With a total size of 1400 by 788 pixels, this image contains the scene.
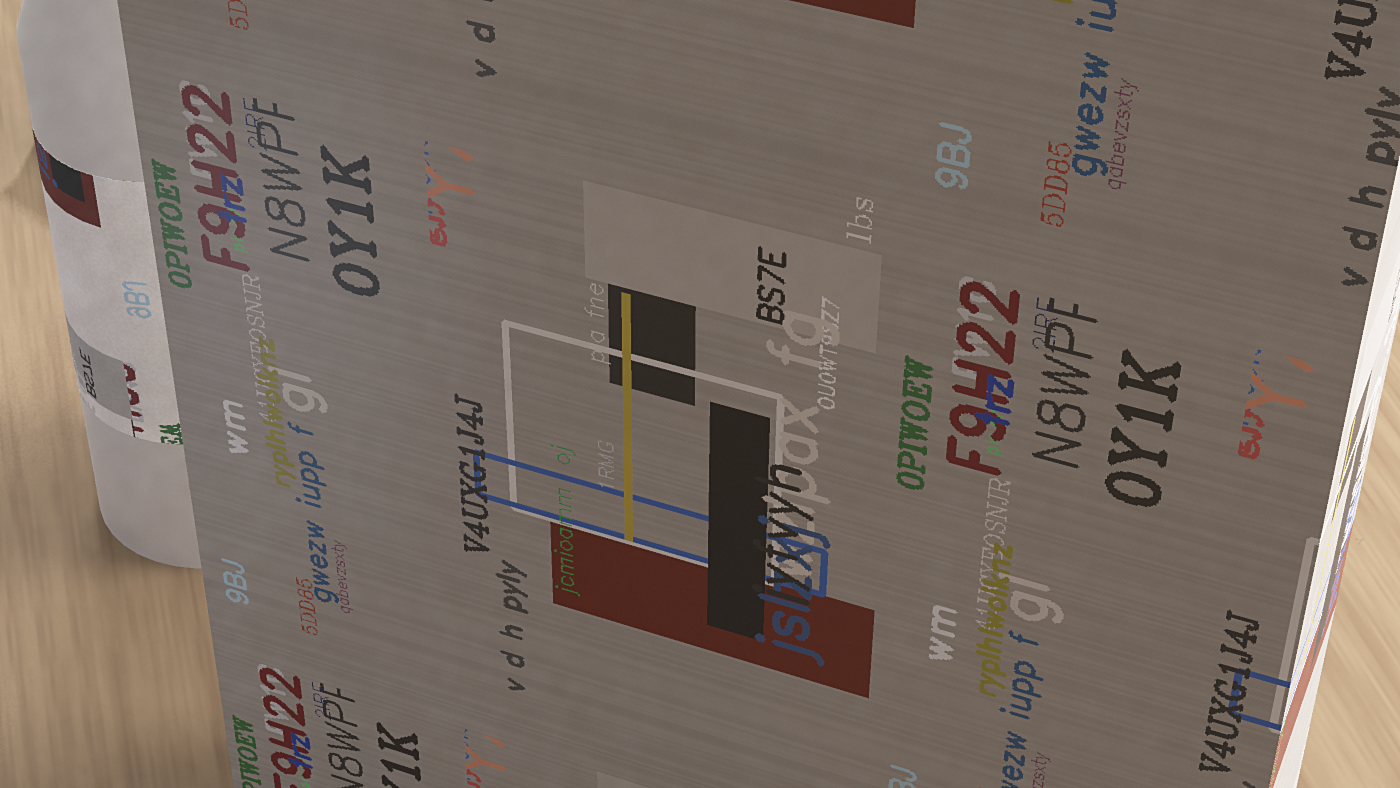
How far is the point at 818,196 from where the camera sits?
41.2cm

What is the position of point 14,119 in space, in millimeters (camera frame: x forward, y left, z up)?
(816, 206, 82)

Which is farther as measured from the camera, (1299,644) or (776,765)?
(776,765)

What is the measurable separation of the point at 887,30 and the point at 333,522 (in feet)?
0.542

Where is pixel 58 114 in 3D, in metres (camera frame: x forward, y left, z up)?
(0.589, 0.139, 0.060)

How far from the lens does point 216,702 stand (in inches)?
24.83

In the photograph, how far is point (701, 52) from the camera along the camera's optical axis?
1.326 feet

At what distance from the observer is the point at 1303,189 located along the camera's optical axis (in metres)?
0.377

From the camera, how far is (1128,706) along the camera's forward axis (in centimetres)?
45.0

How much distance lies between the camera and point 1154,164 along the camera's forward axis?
0.384 m

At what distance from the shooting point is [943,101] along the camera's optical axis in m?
0.392

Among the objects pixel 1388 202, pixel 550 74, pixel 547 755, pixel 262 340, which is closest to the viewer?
pixel 1388 202

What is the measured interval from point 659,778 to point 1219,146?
0.610 feet

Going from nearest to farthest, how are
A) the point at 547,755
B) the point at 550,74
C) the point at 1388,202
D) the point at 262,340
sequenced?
the point at 1388,202 < the point at 550,74 < the point at 262,340 < the point at 547,755

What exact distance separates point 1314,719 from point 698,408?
0.242m

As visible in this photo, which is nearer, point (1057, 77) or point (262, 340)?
point (1057, 77)

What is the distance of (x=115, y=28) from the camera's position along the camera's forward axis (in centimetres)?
57.3

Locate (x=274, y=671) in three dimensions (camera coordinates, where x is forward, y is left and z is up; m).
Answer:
(0.535, 0.084, -0.055)

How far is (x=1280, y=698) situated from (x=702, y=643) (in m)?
0.103

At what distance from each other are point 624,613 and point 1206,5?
0.171 m

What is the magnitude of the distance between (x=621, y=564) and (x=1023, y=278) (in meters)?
0.106

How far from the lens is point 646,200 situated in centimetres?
42.5

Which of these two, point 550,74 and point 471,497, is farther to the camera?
point 471,497
